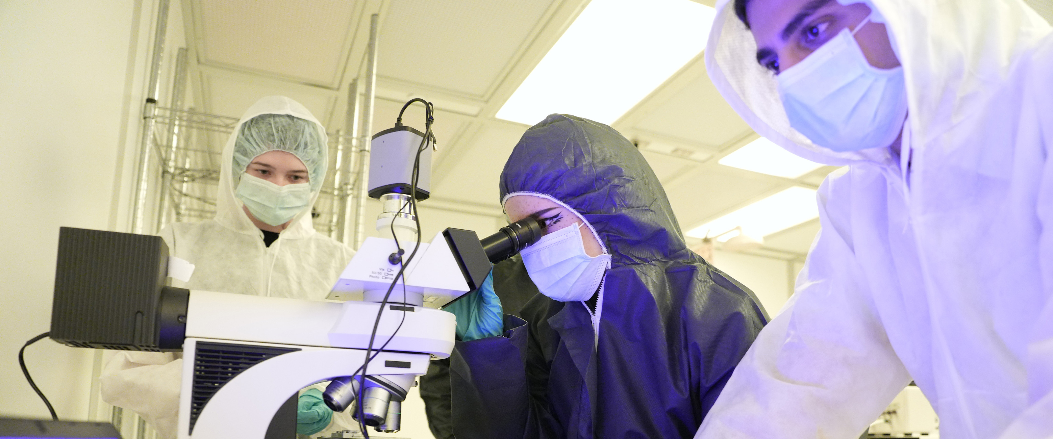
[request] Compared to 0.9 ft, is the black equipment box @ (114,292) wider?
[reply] no
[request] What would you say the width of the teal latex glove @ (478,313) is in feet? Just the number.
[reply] 0.3
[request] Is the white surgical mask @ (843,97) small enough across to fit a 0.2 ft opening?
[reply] no
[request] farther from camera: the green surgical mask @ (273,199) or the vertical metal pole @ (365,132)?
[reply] vertical metal pole
